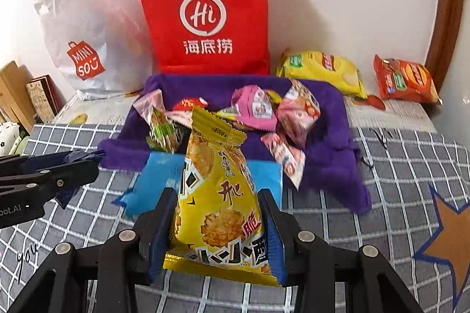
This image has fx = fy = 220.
Not the length, the width: how wide is the pink snack bag near [253, 104]? A rough figure will do. Use a full sentence.
Answer: The span of the pink snack bag near [253, 104] from edge to edge is 0.05 meters.
What's the distance from my viewpoint to the red paper bag near [205, 5]? A rough figure will do. Use a full sentence.
Answer: Looking through the camera, the red paper bag near [205, 5] is about 0.34 meters away.
Which has the larger depth value, the orange chip bag near [403, 80] or the pink snack bag near [253, 104]? Use a full sentence.
Answer: Of the pair the orange chip bag near [403, 80] and the pink snack bag near [253, 104], the one farther out is the orange chip bag.
